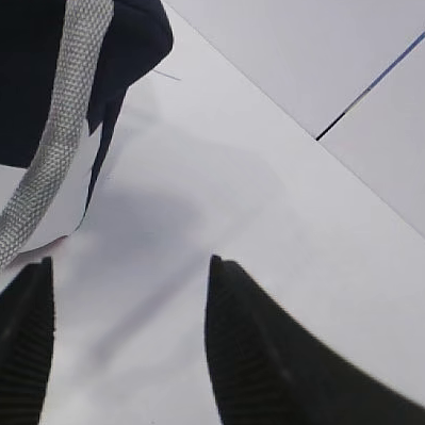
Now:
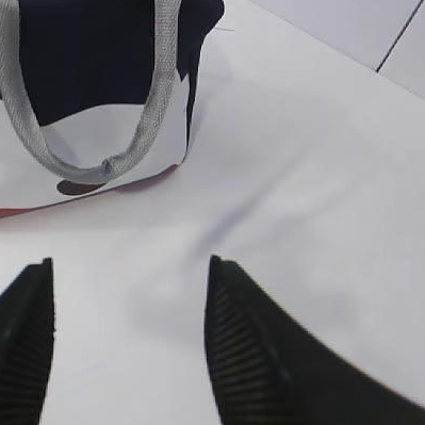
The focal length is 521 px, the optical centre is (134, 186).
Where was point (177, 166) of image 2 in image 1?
[67, 237]
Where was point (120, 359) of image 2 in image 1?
out of view
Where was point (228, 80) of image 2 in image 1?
[150, 120]
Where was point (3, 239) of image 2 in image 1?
out of view
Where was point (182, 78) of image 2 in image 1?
[92, 130]
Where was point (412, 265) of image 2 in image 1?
hidden
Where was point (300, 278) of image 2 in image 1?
[209, 422]
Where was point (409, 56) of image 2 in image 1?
[357, 131]
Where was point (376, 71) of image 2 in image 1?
[316, 140]
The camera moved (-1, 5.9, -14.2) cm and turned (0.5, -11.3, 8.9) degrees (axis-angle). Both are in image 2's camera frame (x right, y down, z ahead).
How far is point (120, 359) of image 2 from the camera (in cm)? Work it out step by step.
Match in image 1: out of view, so can't triangulate
Estimated depth ≈ 40.0 cm
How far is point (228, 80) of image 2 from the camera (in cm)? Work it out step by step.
Match in image 1: (150, 120)
Lens distortion: small
Without the rotation = (150, 120) rotated by (-0.5, 11.3, -8.9) degrees = (244, 113)
Shift in y = 113 - 80 = 33 px
Pixels from centre = 113 - 186 = -73 px
Depth = (focal length × move down - pixels from centre × move ahead) / shift = (521 × 5.9 - (-73) × (-14.2)) / 33 = (3073.9 - 1036.6) / 33 = 2037.3 / 33 = 61.7 cm
